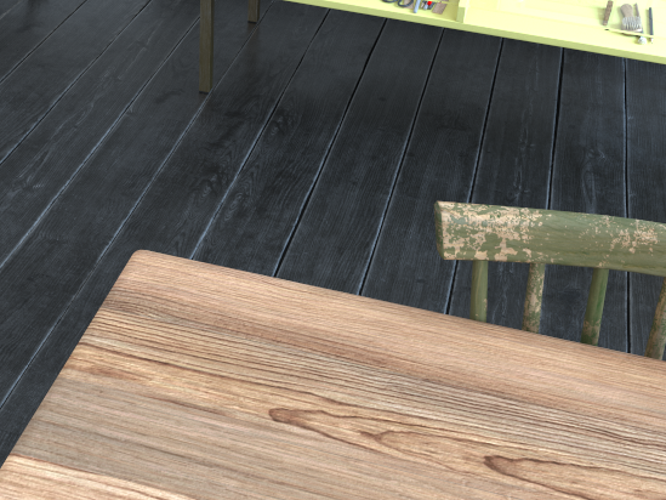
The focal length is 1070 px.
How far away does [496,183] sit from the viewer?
98.1 inches

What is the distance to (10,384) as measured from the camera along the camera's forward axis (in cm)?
191

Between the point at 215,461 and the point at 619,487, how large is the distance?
1.07ft

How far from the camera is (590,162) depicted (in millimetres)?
2594

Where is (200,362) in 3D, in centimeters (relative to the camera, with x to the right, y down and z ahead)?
(-12, 10, 98)

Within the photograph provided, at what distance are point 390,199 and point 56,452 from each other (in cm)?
161

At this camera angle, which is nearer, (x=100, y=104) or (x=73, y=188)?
(x=73, y=188)

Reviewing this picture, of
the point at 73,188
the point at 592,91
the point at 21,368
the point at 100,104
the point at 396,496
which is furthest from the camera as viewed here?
the point at 592,91

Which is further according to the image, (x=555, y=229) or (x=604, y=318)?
(x=604, y=318)

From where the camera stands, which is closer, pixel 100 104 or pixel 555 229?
pixel 555 229

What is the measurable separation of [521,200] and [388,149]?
34cm

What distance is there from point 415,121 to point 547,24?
454 mm

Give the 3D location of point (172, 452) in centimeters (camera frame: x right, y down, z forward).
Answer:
(-13, 16, 91)

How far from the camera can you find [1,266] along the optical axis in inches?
84.4

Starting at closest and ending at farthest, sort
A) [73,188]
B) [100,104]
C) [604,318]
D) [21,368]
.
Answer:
[21,368], [604,318], [73,188], [100,104]

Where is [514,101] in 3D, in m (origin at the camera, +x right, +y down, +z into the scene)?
(0.48, -0.39, 2.79)

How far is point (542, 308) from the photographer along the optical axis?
7.12ft

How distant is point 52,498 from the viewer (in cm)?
87

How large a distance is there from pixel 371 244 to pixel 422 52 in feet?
2.91

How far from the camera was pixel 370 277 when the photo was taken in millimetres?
2207

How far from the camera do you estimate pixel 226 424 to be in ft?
3.06

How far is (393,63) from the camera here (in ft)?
9.53

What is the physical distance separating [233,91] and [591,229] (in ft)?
5.94
